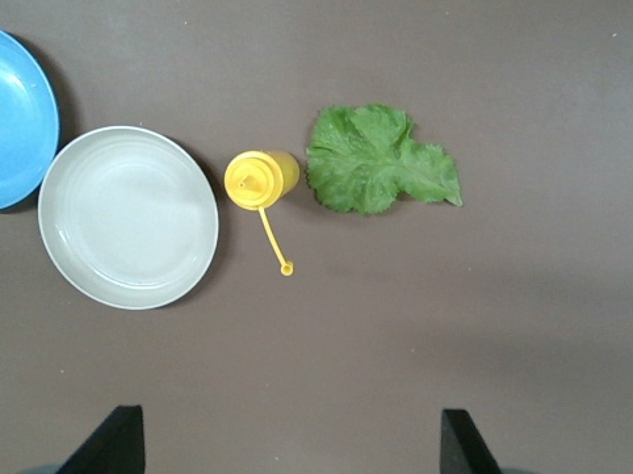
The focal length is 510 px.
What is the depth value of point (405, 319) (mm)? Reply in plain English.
The estimated depth of point (405, 319) from the camera is 560 mm.
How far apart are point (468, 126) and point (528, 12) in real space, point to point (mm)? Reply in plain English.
distance from point (468, 126) to point (528, 12) is roughly 122 mm
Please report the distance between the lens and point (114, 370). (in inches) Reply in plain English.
In this image, the depth of point (114, 370) is roughly 24.0 in.
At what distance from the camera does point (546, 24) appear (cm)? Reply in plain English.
Measured from the camera, point (546, 24) is 48.8 cm away.
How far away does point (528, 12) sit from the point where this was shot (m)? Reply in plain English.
Along the camera's viewing axis, point (528, 12) is 0.488 m out.
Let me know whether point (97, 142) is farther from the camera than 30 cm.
Yes
